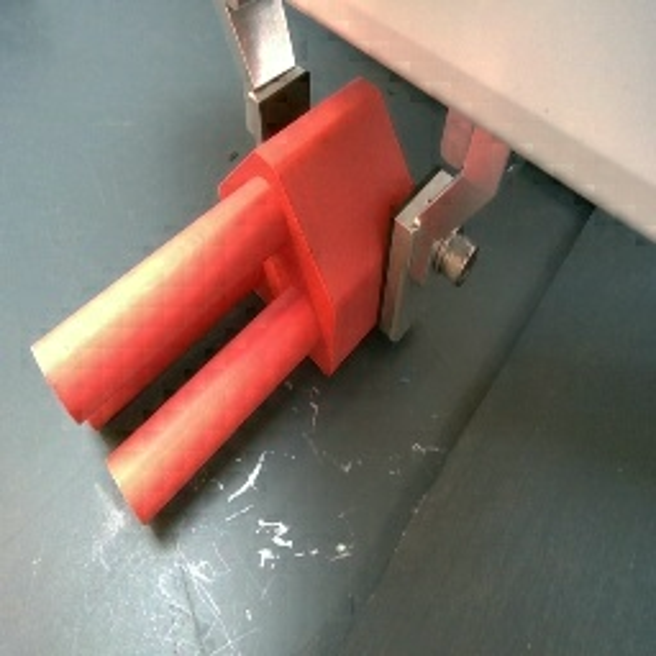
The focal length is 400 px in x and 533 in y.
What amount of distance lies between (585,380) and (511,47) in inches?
2.95

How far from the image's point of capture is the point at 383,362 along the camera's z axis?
5.39 inches

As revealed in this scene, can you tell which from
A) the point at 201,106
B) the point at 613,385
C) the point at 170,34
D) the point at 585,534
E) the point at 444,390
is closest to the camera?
the point at 585,534

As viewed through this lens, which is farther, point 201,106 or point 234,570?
point 201,106

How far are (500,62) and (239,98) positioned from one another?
15.8 cm

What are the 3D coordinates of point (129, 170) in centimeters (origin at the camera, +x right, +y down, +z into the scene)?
(-8.0, -5.0, 16.7)

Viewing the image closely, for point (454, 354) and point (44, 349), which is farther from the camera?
point (454, 354)

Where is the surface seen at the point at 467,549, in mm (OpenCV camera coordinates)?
(34, 38, 91)

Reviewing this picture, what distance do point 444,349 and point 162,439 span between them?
9.5 centimetres

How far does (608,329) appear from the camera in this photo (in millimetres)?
117

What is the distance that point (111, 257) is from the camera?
146 mm

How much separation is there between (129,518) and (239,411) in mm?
37

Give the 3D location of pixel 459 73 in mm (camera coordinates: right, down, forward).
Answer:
(25, -35, 72)

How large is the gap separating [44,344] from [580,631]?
0.115 meters

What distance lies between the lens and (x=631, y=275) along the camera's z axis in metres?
0.129

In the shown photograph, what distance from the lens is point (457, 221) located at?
0.112 m

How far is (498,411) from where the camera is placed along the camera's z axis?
0.116 metres

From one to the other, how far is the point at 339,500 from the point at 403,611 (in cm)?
3.1

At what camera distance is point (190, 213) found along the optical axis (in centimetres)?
16.0

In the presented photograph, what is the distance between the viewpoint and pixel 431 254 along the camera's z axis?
111 mm

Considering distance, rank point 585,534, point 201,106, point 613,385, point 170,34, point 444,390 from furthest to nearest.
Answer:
1. point 170,34
2. point 201,106
3. point 444,390
4. point 613,385
5. point 585,534

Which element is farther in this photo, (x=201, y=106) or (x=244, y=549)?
(x=201, y=106)

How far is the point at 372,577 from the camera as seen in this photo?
106 mm
